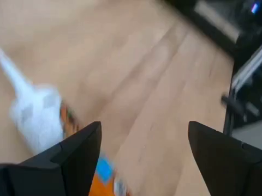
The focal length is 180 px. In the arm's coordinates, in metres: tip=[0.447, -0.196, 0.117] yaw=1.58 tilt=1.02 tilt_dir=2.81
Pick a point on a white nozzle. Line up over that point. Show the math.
White nozzle: pixel (30, 111)
Going straight down, the gripper lands at: (101, 159)
Gap right in the picture ≈ -0.071 m
Gap up in the picture ≈ 0.034 m
Picture right, in the arm's axes = (cos(yaw), sin(yaw)) = (cos(1.58), sin(1.58)) = (-0.009, 1.000)
Picture up, in the arm's axes = (-sin(yaw), cos(yaw)) = (-1.000, -0.009)
Move = gap right × picture right + gap up × picture up = -0.071 × (-0.009, 1.000) + 0.034 × (-1.000, -0.009) = (-0.033, -0.071) m
Goal = tip + move = (0.447, -0.196) + (-0.033, -0.071) = (0.414, -0.267) m
Length of the move = √((-0.033)² + (-0.071)²) = 0.078 m
Lined up before moving (within 0.02 m)? 0.078 ≥ 0.02, so no
